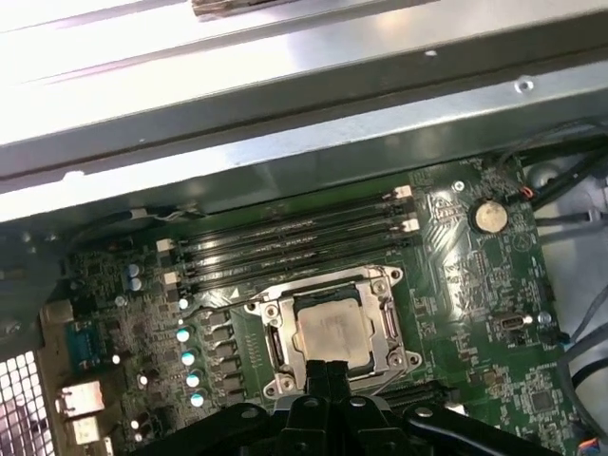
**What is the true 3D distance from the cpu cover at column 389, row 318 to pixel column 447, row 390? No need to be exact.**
5 cm

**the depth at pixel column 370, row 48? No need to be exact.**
27 cm

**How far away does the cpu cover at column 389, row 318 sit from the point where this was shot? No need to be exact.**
23 cm

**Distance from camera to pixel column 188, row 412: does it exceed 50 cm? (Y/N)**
N

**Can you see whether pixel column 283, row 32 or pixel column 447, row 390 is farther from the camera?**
pixel column 283, row 32

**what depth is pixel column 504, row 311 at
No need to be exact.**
24 cm

